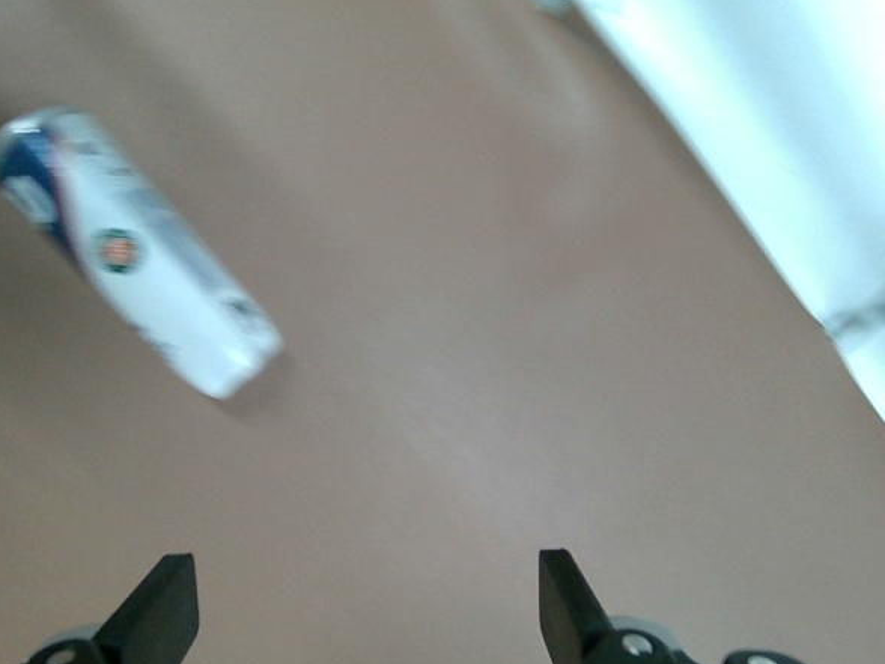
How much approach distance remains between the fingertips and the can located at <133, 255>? 0.245 meters in the pointing direction.
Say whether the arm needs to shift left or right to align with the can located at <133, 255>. Looks like left.
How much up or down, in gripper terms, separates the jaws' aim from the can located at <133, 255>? Shift 0.095 meters up to line up.
